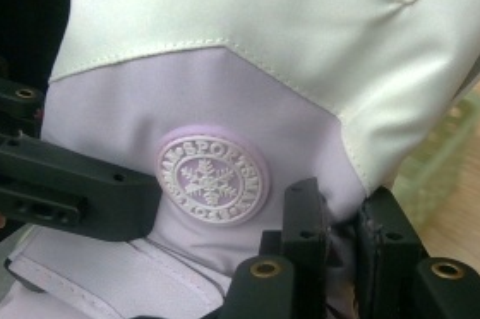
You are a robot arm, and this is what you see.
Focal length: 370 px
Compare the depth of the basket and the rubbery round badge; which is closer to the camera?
The rubbery round badge.
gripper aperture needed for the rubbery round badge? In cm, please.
2.8 centimetres.
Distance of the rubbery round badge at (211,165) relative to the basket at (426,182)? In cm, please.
17.4 centimetres.
